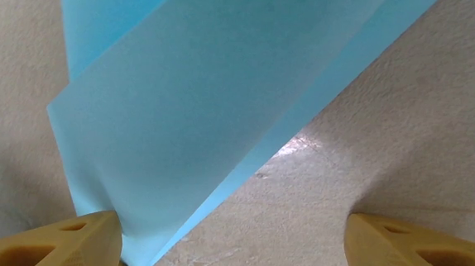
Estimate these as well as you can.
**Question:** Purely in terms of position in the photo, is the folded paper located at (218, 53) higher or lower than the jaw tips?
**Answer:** higher

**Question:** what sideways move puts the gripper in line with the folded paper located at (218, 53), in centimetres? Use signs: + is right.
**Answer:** -0.4

